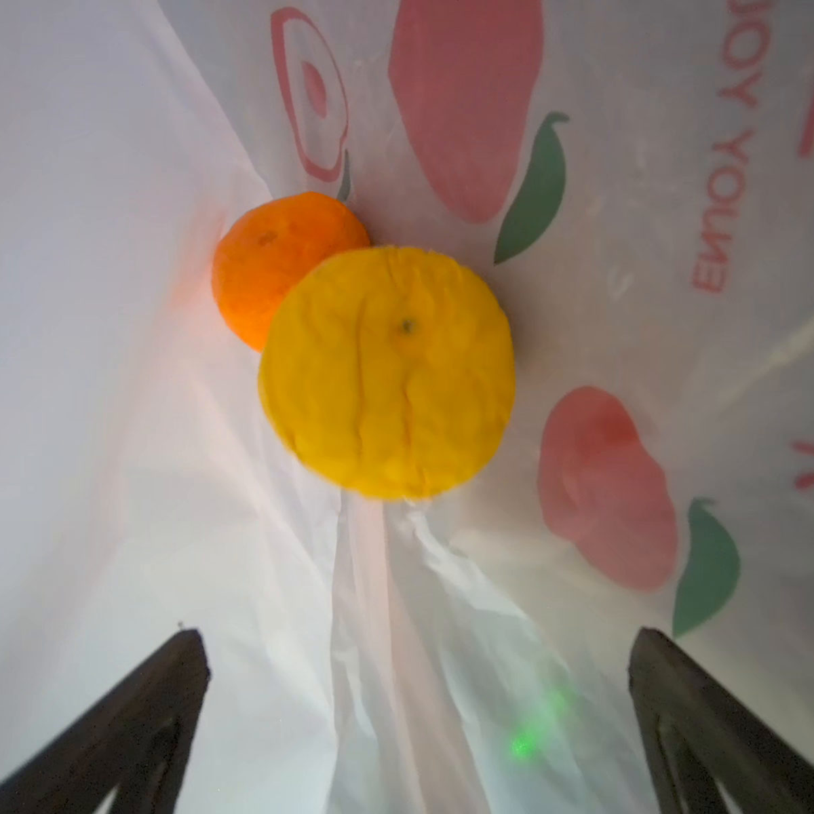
How wide does the yellow fruit at pixel x=388, y=374 measure? In m, please. Round it. Answer: 0.07 metres
how far is the orange at pixel x=274, y=260 from the yellow fruit at pixel x=388, y=374 in real life
In m, please. Round it. Answer: 0.06 metres
which one is more distant the yellow fruit at pixel x=388, y=374 or the orange at pixel x=274, y=260 Answer: The orange
